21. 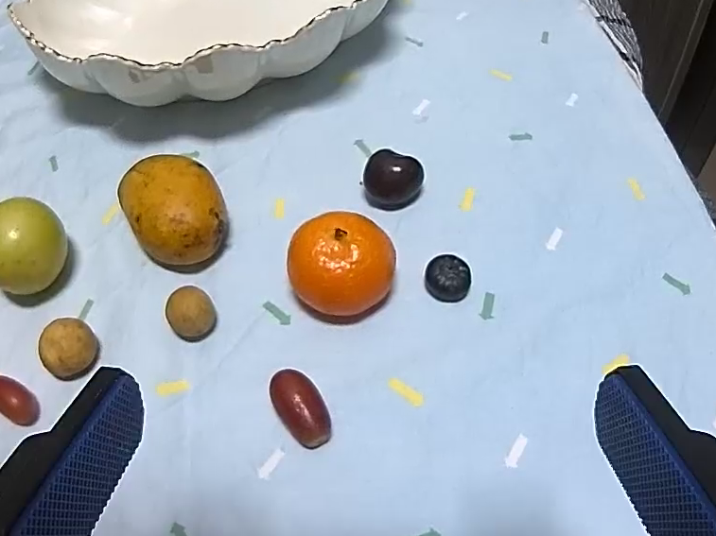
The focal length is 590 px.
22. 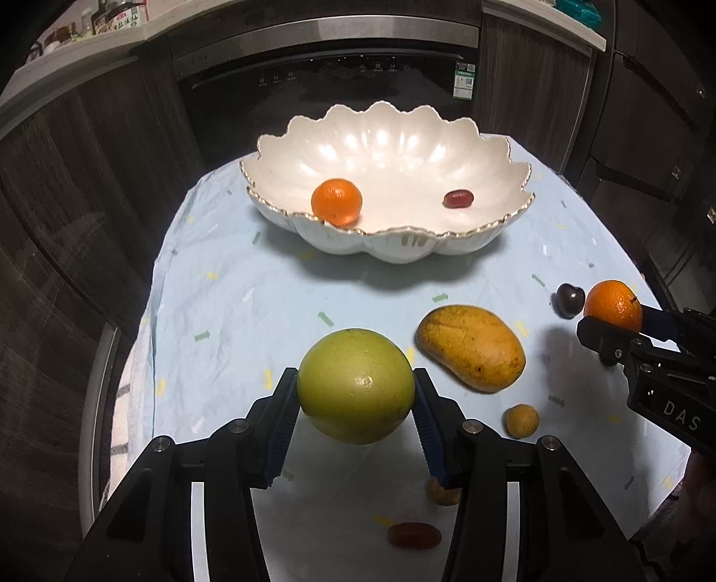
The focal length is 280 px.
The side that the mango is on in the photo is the right.
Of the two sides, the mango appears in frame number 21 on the left.
